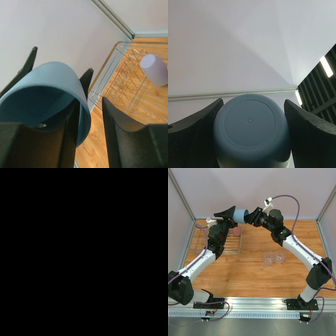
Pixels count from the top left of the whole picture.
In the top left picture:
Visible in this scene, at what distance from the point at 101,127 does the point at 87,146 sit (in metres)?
0.116

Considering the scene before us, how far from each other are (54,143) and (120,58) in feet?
2.428

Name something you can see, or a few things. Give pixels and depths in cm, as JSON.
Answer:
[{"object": "blue cup", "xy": [48, 84], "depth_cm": 9.2}, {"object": "dish rack", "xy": [121, 80], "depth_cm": 65.9}, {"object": "lavender cup", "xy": [155, 69], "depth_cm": 39.6}]

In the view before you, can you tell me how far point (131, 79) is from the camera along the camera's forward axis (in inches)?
24.04

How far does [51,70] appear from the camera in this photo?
4.79 inches

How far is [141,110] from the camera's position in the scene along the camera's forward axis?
1.648 feet

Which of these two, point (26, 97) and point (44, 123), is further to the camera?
point (26, 97)

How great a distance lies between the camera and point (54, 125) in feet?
0.254

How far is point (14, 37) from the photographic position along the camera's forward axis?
22.49 inches

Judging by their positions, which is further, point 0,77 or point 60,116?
point 0,77

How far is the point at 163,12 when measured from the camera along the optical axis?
482 mm

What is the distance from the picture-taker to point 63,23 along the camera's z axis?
2.056 ft

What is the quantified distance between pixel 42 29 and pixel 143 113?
54.6 centimetres

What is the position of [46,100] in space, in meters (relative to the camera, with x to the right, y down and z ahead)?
(-0.044, 0.020, 0.165)

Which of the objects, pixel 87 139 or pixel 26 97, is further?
pixel 87 139

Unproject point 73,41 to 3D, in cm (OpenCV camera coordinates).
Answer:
(-5.3, -20.6, 66.6)

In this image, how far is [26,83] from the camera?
3.59 inches

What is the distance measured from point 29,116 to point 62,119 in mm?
69
